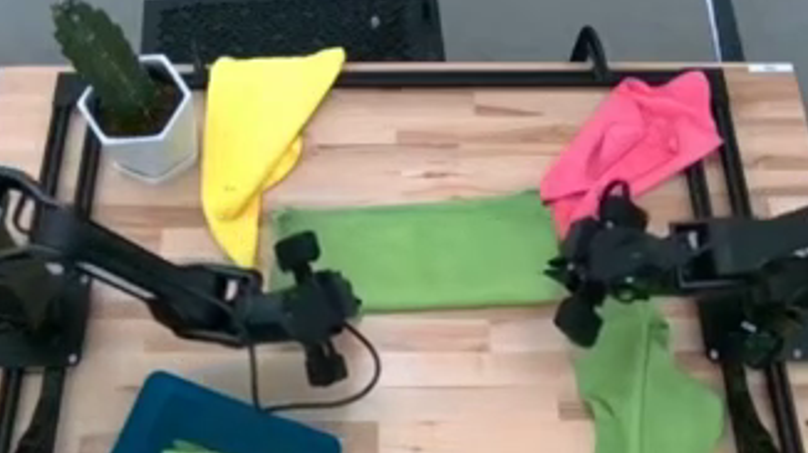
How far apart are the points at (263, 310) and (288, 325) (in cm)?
3.2
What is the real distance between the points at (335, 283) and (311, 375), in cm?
13.0
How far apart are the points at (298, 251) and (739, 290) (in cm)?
49.4
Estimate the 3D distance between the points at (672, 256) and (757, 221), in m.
0.089
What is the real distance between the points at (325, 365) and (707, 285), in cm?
43.2
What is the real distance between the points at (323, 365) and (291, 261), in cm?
13.2
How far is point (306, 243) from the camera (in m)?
0.959
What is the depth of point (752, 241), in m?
0.798
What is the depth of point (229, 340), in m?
0.827
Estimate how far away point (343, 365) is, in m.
0.938
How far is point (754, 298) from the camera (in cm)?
90.0
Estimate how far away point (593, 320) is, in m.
0.930
